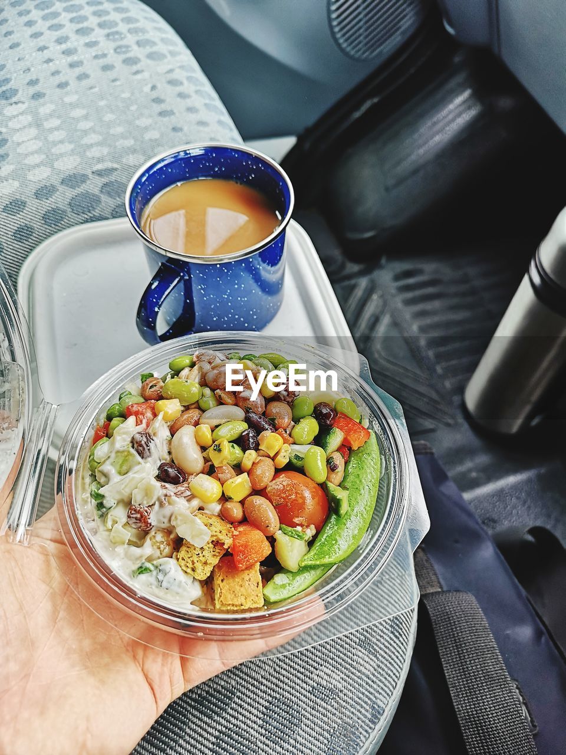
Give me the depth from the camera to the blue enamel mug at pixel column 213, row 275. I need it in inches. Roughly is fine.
17in

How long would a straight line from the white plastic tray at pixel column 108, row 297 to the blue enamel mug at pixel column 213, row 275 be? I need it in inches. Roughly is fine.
4in

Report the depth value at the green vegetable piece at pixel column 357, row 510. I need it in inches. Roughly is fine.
16in

